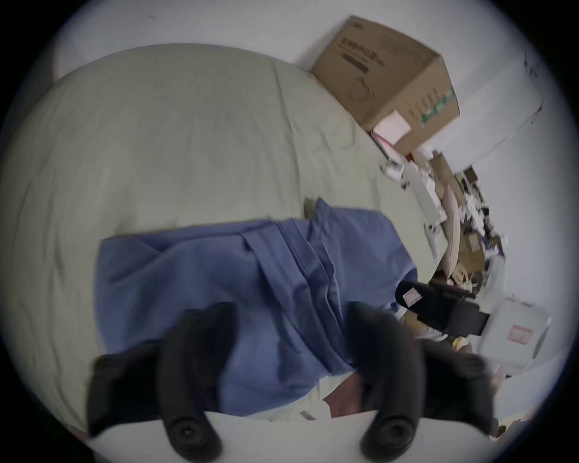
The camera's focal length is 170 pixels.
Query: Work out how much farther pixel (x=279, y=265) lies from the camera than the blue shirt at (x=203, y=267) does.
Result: approx. 0.029 metres
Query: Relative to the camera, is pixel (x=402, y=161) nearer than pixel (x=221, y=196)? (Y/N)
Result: N
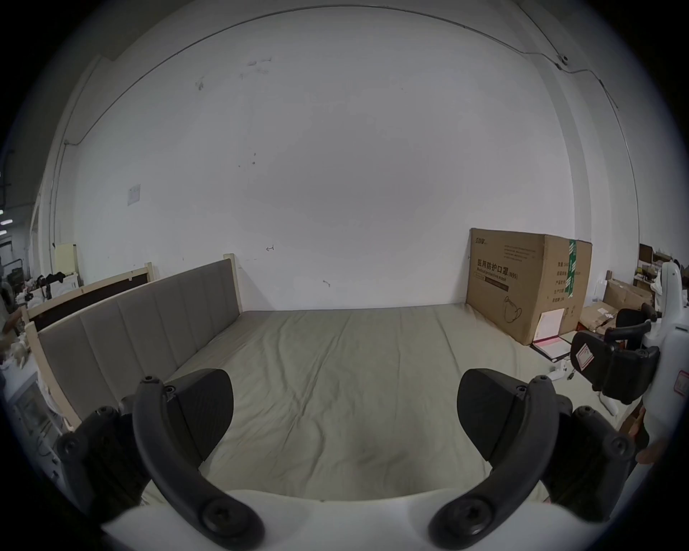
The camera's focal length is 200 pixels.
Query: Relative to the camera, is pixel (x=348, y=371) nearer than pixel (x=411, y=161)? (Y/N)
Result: Y
